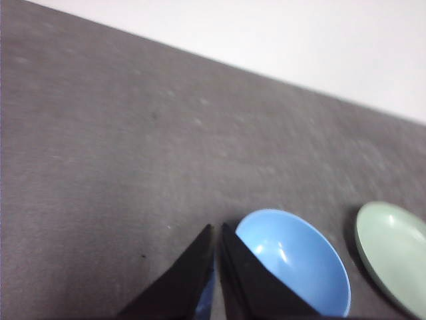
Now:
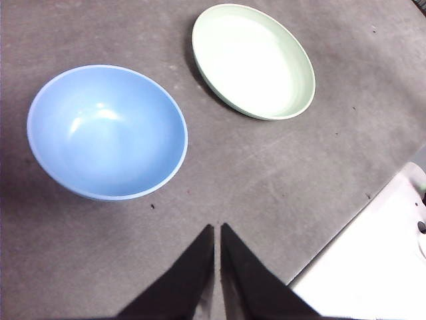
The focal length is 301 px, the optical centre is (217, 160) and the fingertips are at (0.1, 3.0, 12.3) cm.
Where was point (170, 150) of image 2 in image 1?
[329, 301]
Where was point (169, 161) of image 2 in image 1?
[331, 306]
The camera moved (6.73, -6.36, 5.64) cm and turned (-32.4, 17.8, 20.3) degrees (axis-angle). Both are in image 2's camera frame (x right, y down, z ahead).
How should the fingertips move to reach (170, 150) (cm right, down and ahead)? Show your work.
Same point in image 1: (329, 301)
Lens distortion: small
With the camera's turn undone = (329, 301) rotated by (32.4, -17.8, -20.3) degrees = (234, 95)
Disparity in x = 234 - 170 = 64 px
Pixels from centre = 234 - 217 = 17 px
Depth = (focal length · move right - pixels from centre · move ahead) / disparity = (301 · 6.73 - 17 · 5.64) / 64 = (2025.73 - 95.88) / 64 = 1929.85 / 64 = 30.2 cm
Right of the camera = (x - centre x) · depth / focal length = (170 - 217) · 30.2 / 301 = -4.7 cm
Down from the camera = (y - centre y) · depth / focal length = (150 - 160) · 30.2 / 301 = -1.0 cm
Offset = (right, down, depth) - fingertips = (-4.7, -1.0, 30.2) - (0.1, 3.0, 12.3) = (-4.8, -4.0, 17.9) cm
Would closing now pinch that exact spot? no
